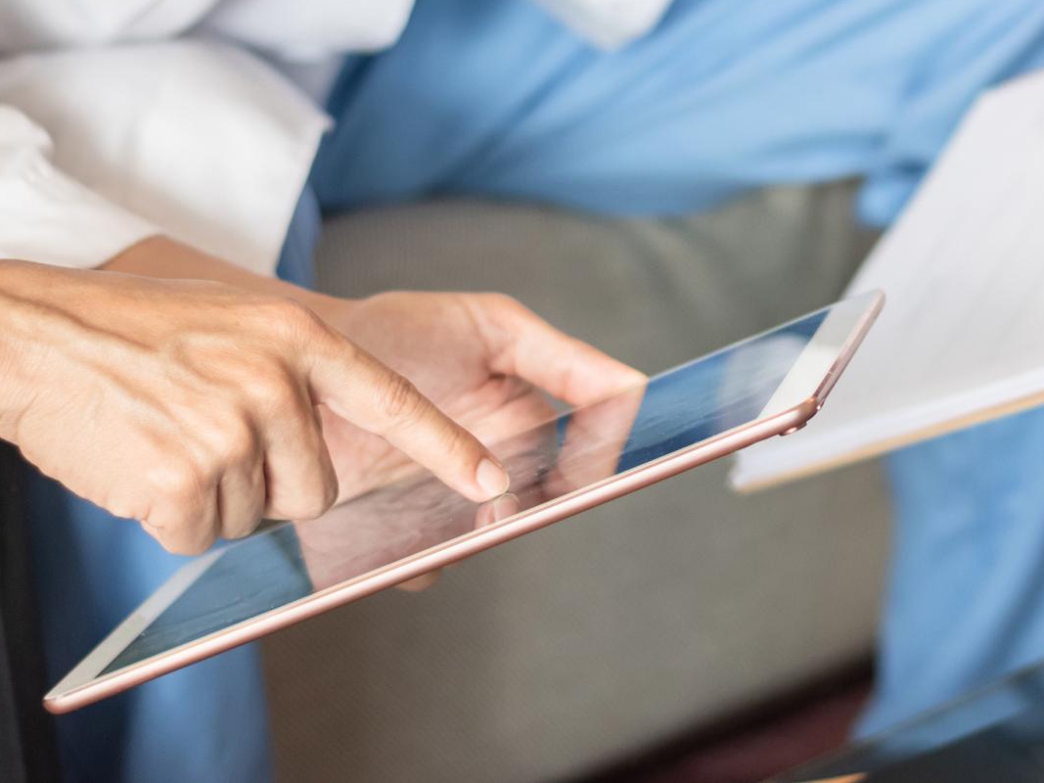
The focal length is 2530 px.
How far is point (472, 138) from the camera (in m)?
0.973
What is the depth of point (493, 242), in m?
0.923
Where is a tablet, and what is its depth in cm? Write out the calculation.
Position in the image: (467, 529)
Opposite edges: (44, 699), (878, 311)
Apparent span = √((878 - 44)² + (699 - 311)²) = 920 px
Real span ≈ 22.0 cm
Distance from the camera = focal length · real span / apparent span = 2530 · 22.0 / 920 = 60.5 cm
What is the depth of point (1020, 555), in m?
0.961
